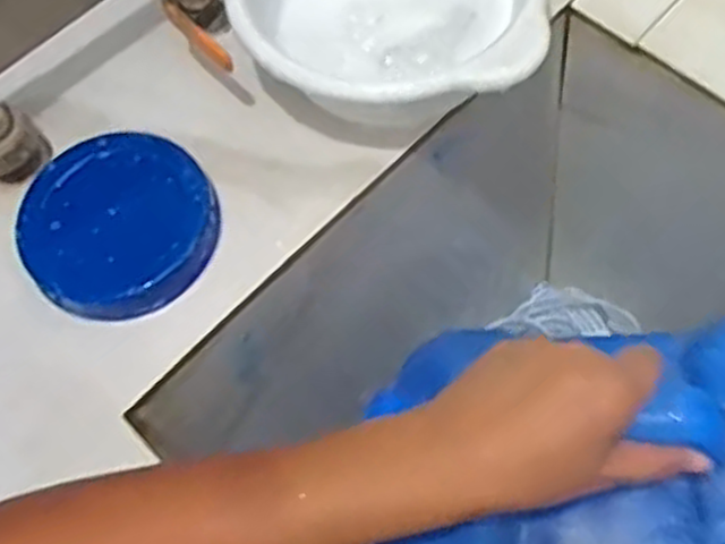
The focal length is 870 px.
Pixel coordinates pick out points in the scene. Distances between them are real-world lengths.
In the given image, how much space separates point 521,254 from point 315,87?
0.422 m

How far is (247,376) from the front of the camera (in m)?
0.597

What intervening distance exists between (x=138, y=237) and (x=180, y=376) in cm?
8.8

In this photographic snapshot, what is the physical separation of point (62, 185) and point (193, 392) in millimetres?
155

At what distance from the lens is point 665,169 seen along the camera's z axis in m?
0.887

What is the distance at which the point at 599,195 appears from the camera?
2.982 feet

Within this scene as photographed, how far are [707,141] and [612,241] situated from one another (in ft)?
0.469

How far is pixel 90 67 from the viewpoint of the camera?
2.085ft

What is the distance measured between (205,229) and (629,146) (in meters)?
0.517

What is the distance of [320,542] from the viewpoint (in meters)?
0.373

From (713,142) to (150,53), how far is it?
1.846 ft

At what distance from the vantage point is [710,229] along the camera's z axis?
882 mm

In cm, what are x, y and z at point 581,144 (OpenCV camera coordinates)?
(23.2, -13.6, 89.8)

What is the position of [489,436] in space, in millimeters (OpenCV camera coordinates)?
(56, 70, 387)

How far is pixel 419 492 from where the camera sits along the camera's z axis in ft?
1.242

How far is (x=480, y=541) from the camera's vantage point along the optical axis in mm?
460

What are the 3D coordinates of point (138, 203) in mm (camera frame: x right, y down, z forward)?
(-138, -44, 542)

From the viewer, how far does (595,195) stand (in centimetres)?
91.0
